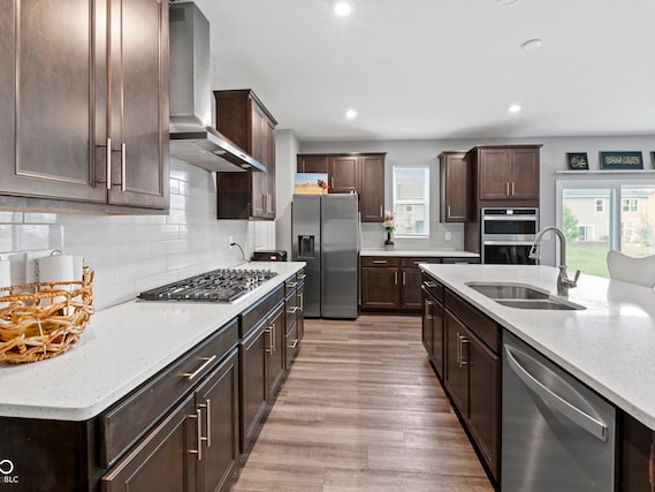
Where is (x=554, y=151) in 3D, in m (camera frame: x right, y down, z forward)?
(3.55, -1.48, 5.37)

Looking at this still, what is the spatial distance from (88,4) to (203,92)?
101 centimetres

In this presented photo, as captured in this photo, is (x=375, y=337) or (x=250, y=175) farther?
(x=375, y=337)

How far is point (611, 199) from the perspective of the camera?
5.31 m

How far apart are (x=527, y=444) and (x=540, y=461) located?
0.09m

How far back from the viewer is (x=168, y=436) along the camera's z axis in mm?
1088

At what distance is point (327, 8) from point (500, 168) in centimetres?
355

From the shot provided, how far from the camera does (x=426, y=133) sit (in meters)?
5.25

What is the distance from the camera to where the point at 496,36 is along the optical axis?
2.66 meters

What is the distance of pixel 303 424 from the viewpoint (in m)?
2.23

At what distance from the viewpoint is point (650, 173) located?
5.22m

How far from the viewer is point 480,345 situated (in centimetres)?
175

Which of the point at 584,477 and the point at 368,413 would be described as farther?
the point at 368,413

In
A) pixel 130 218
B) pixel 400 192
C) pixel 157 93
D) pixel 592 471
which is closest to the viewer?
pixel 592 471

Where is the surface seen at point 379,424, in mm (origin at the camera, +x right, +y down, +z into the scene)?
(335, 1150, 2235)

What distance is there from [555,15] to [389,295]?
11.7 ft

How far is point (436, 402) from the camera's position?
250 centimetres

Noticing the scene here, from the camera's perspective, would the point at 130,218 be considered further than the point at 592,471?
Yes

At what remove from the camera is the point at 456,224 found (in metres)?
5.61

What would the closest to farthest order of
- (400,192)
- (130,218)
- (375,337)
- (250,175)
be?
1. (130,218)
2. (250,175)
3. (375,337)
4. (400,192)

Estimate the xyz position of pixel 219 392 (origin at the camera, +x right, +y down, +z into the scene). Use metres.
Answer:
(-0.46, 0.62, 1.48)

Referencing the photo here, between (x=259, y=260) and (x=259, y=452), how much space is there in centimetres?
218

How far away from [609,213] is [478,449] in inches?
205
